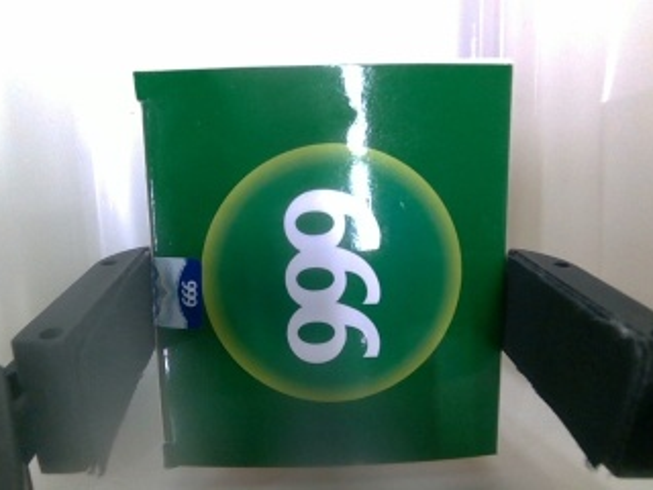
Q: the green box, width
Measure in millimeters.
A: 66mm.
Q: how far away is the green box from the camera in this shot
Measure in millimeters.
A: 79mm.
